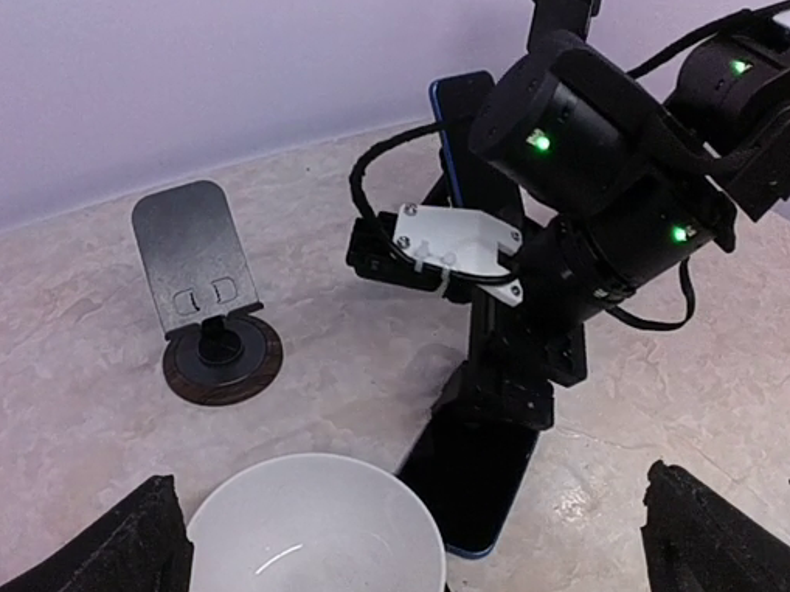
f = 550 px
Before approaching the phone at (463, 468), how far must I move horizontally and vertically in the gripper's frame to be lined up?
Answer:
Right: 3.3 cm, down: 18.0 cm
